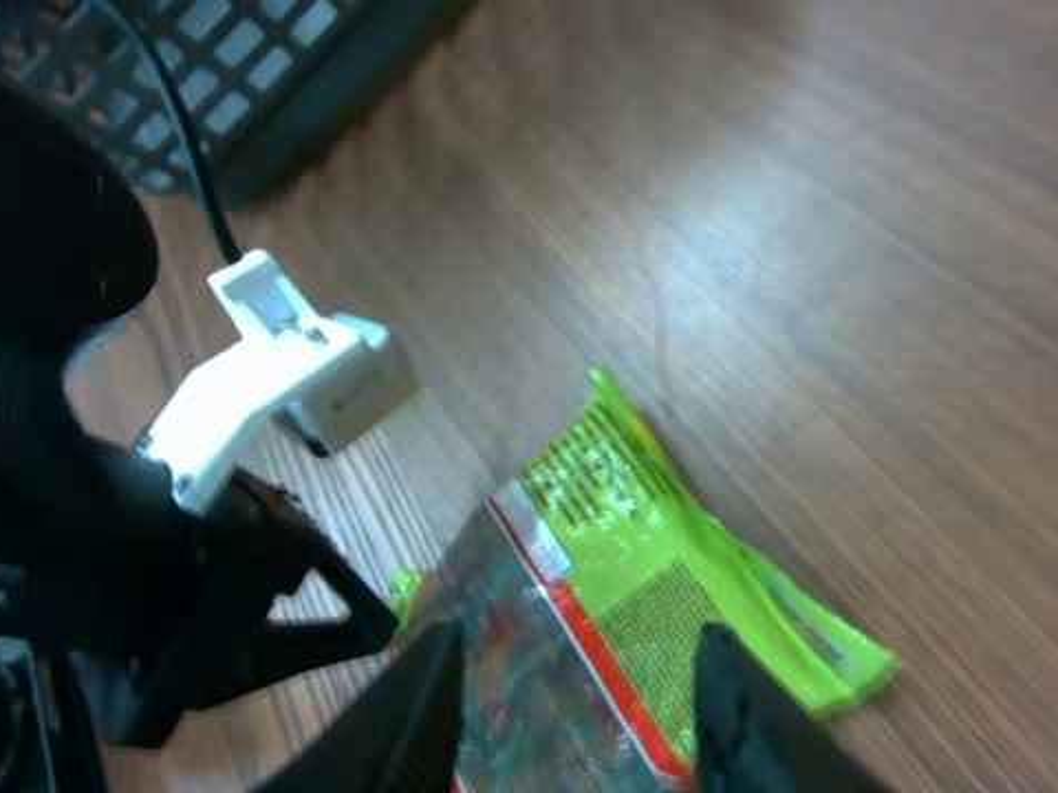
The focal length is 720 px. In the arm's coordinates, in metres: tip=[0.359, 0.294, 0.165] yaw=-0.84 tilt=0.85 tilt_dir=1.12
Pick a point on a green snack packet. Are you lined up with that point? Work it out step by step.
Green snack packet: at (587, 576)
Going straight down, the gripper lands at: (778, 651)
Offset right in the picture ~ -0.060 m
Offset up in the picture ~ 0.026 m
Picture right, in the arm's axes = (cos(yaw), sin(yaw)) = (cos(-0.84), sin(-0.84)) = (0.667, -0.745)
Picture up, in the arm's axes = (-sin(yaw), cos(yaw)) = (0.745, 0.667)
Move = offset right * picture right + offset up * picture up = -0.060 * (0.667, -0.745) + 0.026 * (0.745, 0.667) = (-0.021, 0.062) m
New position = tip + move = (0.359, 0.294) + (-0.021, 0.062) = (0.338, 0.356) m
Length of the move = sqrt((-0.021)**2 + 0.062**2) = 0.065 m
Lined up (within 0.02 m)? 0.065 >= 0.02, so no
